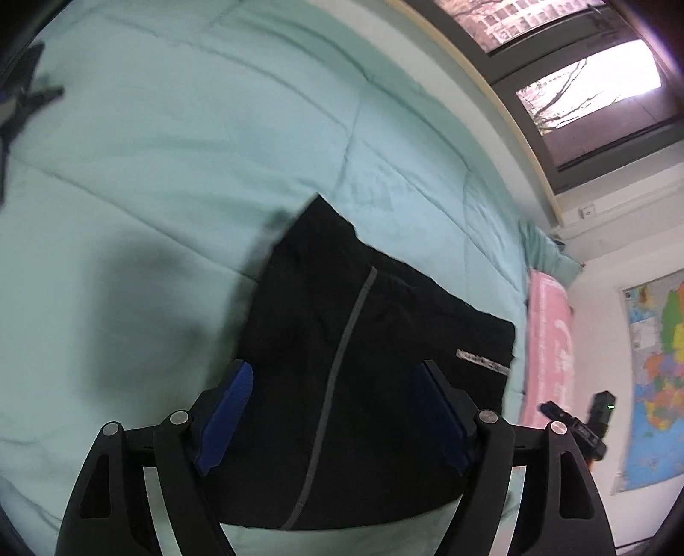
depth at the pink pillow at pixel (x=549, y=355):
0.68 m.
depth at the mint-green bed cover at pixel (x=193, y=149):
0.25 m.
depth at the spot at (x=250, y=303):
0.24 m.
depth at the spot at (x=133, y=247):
0.19 m.
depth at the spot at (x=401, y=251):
0.43 m.
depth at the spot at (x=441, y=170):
0.61 m.
